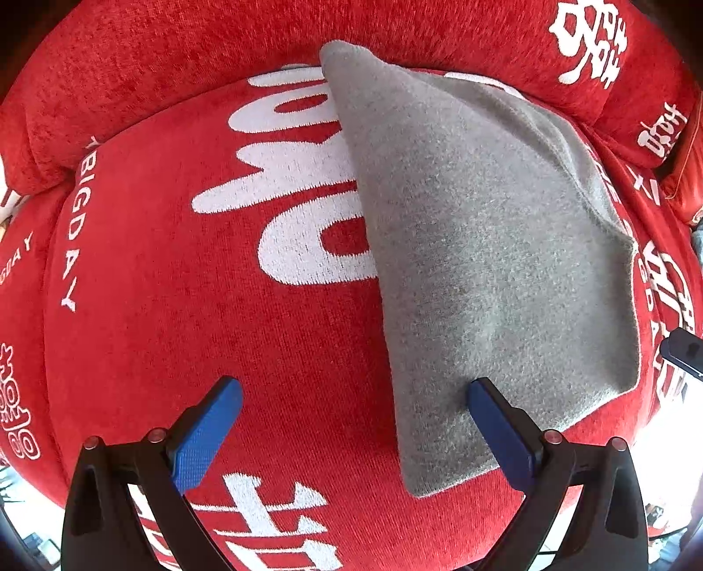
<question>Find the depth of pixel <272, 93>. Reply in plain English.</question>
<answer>Pixel <272, 93> sits about 186 millimeters away.</answer>
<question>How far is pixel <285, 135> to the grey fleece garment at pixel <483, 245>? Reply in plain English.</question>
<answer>The distance is about 162 millimeters.</answer>
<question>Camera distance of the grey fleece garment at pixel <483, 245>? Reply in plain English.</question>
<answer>Around 117 millimeters.</answer>
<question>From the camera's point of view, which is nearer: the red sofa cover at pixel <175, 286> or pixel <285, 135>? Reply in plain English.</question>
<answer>That's the red sofa cover at pixel <175, 286>.</answer>
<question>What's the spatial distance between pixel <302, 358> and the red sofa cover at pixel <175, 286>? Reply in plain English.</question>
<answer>My estimate is 99 millimeters.</answer>
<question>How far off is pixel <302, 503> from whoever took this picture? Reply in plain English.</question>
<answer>Its depth is about 131 millimeters.</answer>
